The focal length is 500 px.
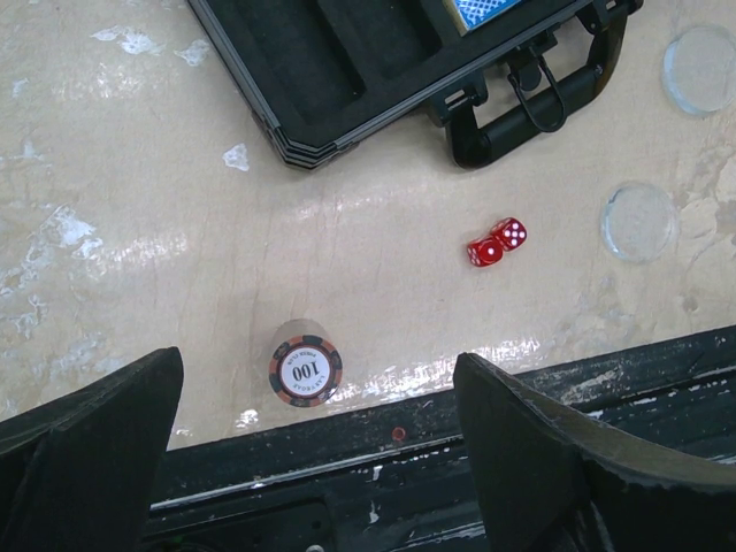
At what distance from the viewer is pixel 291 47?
0.944 feet

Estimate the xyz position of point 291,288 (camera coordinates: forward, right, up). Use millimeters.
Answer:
(327, -51, -8)

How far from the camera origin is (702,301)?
39.7 centimetres

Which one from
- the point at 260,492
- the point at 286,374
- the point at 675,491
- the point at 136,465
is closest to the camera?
the point at 675,491

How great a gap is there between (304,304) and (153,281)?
9.7 centimetres

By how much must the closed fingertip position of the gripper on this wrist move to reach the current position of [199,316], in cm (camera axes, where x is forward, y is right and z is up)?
(16.8, -9.4, -0.1)

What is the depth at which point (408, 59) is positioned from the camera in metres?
0.297

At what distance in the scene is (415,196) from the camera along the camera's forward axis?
1.122 ft

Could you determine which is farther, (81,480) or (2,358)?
(2,358)

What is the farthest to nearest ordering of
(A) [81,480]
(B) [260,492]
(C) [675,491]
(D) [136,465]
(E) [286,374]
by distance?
1. (B) [260,492]
2. (E) [286,374]
3. (D) [136,465]
4. (A) [81,480]
5. (C) [675,491]

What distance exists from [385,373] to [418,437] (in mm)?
53

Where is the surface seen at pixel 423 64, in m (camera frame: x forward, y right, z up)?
(0.282, 0.031, 0.119)

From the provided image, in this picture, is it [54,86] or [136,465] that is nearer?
[136,465]

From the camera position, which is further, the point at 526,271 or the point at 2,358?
the point at 526,271

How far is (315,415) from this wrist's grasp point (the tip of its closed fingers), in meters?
0.202

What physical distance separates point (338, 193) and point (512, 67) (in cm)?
13.7

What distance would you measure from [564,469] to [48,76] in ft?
1.120

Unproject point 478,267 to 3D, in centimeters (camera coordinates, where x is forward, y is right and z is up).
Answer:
(34.4, 7.5, 0.6)

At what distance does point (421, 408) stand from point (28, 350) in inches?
10.21

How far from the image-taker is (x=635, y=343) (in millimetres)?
386

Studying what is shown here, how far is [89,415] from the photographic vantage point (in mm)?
90

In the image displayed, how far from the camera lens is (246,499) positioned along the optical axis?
1.075ft

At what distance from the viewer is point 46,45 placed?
28.6cm

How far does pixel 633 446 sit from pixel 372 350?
0.265m

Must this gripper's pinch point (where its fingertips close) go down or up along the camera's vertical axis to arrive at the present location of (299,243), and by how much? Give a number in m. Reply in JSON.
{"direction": "up", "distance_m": 0.047}

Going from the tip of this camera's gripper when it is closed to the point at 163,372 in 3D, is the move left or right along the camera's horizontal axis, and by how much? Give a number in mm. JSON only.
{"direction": "left", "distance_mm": 39}

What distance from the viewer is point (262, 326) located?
325 mm
